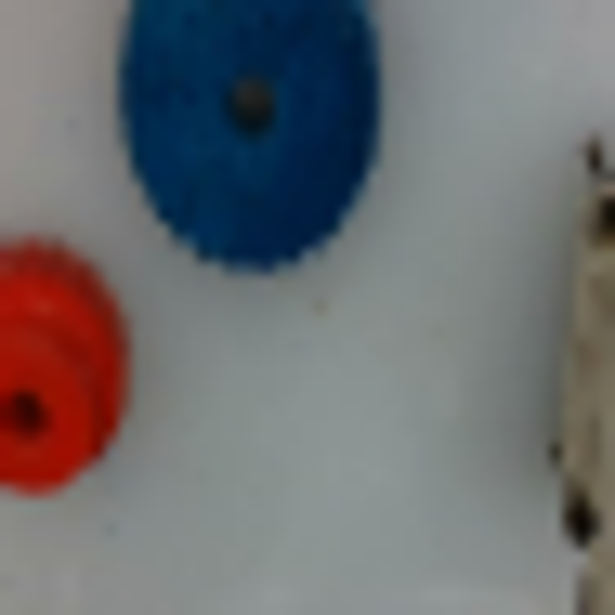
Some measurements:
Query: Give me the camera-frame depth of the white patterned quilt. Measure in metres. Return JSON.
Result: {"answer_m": null}
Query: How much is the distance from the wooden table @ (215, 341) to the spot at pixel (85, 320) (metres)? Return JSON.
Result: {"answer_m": null}
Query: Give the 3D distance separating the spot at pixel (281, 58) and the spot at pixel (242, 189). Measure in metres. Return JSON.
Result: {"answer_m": 0.038}
